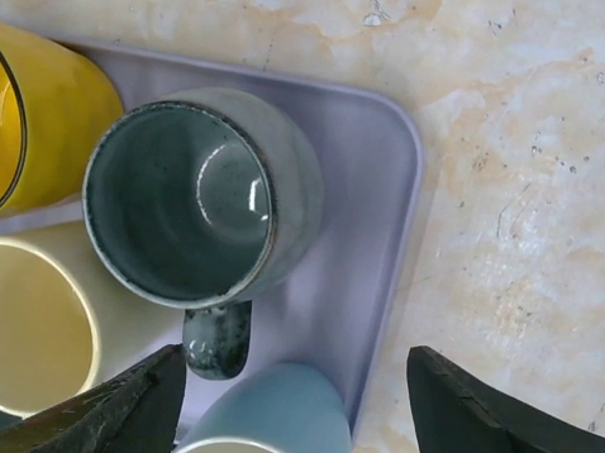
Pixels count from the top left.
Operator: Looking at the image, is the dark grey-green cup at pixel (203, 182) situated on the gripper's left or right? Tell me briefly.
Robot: Left, no doubt.
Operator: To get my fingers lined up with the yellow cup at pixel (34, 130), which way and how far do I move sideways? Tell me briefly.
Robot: Should be 105 millimeters to the left.
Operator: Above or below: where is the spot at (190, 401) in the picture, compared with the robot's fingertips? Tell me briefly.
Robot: The spot at (190, 401) appears below the robot's fingertips in the picture.
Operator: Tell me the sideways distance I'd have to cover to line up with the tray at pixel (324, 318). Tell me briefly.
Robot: Just about 13 millimeters to the right.
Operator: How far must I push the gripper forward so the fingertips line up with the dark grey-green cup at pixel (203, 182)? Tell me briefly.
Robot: Roughly 134 millimeters.
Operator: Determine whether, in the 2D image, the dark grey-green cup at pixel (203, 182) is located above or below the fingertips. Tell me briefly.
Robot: In the 2D image, the dark grey-green cup at pixel (203, 182) is above the fingertips.
